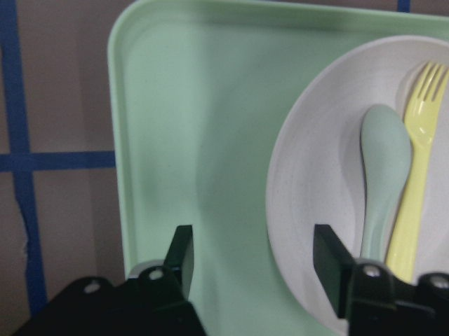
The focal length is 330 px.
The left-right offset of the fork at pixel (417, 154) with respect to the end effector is 4.5 in right.
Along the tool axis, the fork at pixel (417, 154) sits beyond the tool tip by 3.0 in.
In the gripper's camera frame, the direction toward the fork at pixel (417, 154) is up.
